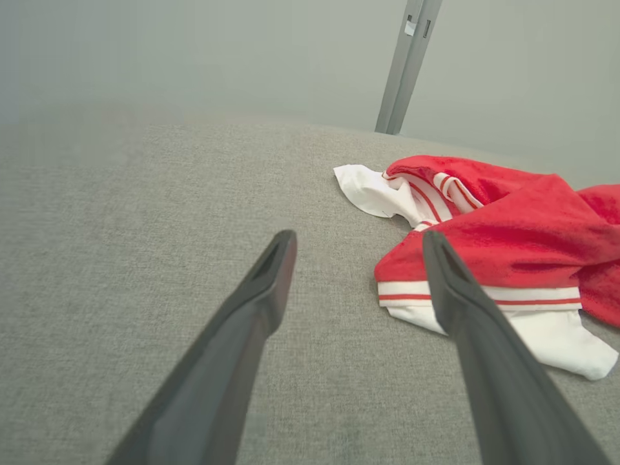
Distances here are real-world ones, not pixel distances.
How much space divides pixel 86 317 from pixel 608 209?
38.4cm

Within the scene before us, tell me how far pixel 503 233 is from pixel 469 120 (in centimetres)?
69.7

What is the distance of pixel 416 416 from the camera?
17.3 centimetres

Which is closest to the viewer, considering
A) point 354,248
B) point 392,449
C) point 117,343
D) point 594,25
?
point 392,449

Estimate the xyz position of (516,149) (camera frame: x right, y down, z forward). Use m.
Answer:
(0.584, -0.235, 0.816)

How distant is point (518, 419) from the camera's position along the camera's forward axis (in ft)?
0.17

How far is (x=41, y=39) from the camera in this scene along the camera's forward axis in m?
0.65

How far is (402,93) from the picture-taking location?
725 millimetres

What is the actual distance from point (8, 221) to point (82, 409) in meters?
0.16

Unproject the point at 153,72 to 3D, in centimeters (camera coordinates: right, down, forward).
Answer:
(-33.3, -34.2, 69.5)

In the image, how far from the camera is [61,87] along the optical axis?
715 mm

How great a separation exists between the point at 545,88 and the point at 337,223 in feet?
2.62

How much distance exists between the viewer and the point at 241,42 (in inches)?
25.72

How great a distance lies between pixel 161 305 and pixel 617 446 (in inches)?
11.62

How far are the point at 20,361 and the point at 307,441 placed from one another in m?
0.15

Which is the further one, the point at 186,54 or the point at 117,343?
the point at 186,54

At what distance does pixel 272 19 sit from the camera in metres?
0.62

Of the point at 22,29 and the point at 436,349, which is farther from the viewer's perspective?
the point at 22,29

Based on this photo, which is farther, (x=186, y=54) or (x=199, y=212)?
(x=186, y=54)

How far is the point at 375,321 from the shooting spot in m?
0.21

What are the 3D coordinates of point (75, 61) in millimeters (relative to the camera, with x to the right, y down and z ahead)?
(-487, -356, 681)

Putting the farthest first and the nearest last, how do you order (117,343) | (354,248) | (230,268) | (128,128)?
(128,128) → (354,248) → (230,268) → (117,343)

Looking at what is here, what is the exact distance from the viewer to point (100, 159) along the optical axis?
1.013ft
